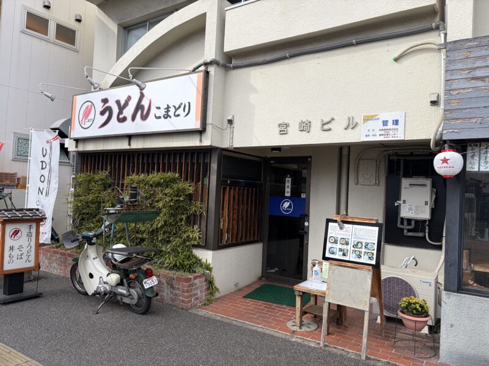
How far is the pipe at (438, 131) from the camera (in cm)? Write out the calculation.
Opposite edges: (440, 116), (438, 151)
True size ~ 35.6 cm
Size in the image = sqrt((440 - 438)**2 + (151 - 116)**2) = 35 px
Focal length ~ 370 px
Depth = focal length * true size / size in the image = 370 * 35.6 / 35 = 376.3 cm
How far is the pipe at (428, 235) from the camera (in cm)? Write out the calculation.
Opposite edges: (425, 225), (442, 244)
True size ~ 32.7 cm
Size in the image = sqrt((442 - 425)**2 + (244 - 225)**2) = 25 px
Depth = focal length * true size / size in the image = 370 * 32.7 / 25 = 484.0 cm
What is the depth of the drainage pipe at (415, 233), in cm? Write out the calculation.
Opposite edges: (403, 232), (425, 234)
True size ~ 27.9 cm
Size in the image = sqrt((425 - 403)**2 + (234 - 232)**2) = 22 px
Depth = focal length * true size / size in the image = 370 * 27.9 / 22 = 469.2 cm
